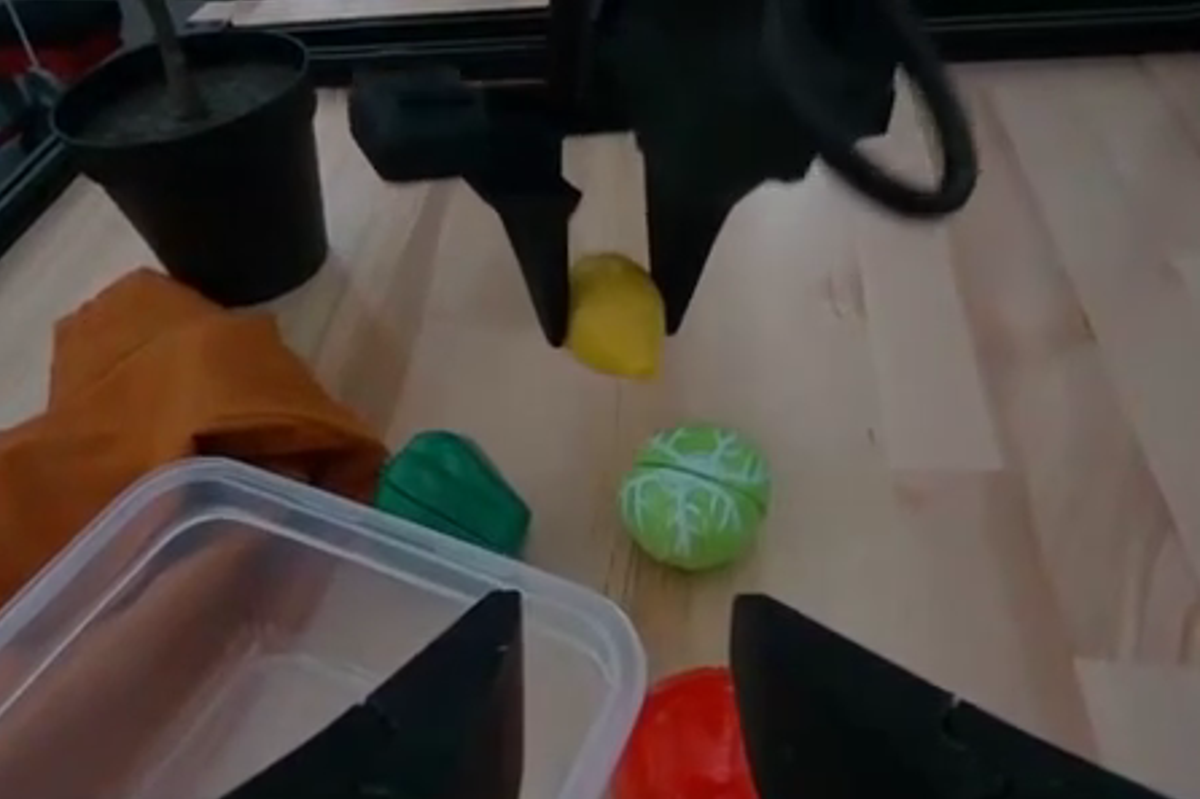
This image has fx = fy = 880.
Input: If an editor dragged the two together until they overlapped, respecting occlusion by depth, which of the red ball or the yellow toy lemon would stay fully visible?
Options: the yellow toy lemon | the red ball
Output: the red ball
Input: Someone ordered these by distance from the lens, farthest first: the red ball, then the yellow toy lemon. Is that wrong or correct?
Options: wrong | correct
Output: wrong
